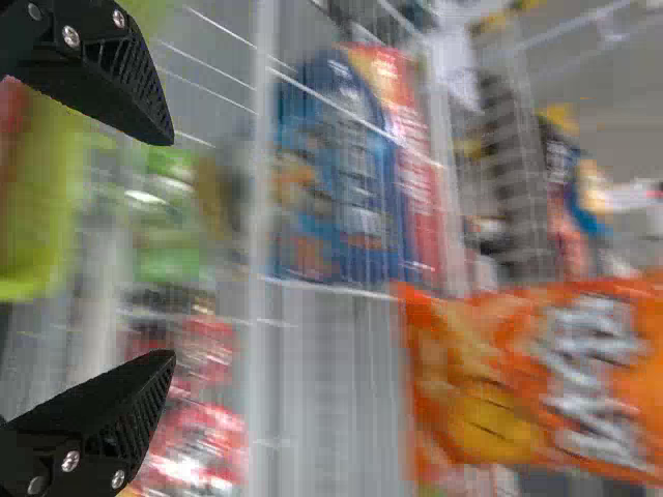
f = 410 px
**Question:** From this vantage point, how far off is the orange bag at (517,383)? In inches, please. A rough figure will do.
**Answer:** around 11 inches

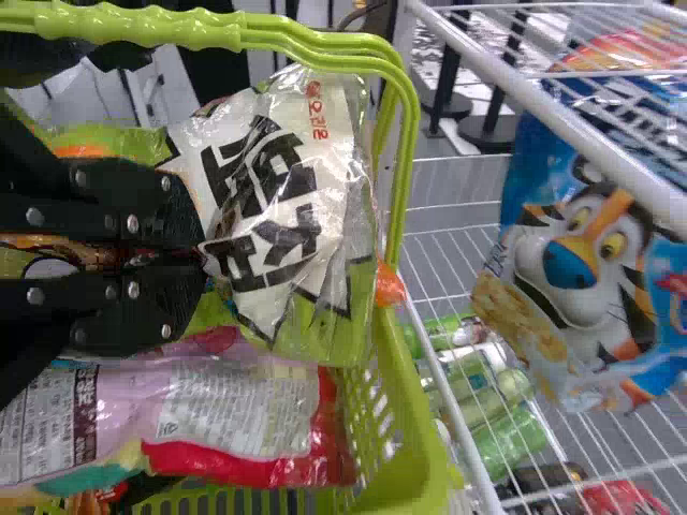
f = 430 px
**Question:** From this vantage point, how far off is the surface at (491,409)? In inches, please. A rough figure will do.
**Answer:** around 25 inches

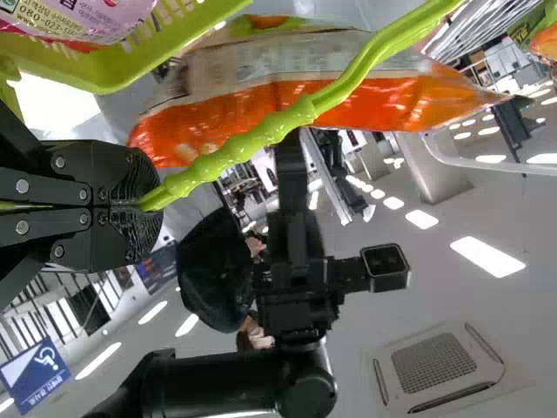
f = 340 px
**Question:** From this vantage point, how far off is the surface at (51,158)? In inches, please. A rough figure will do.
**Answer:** around 5 inches

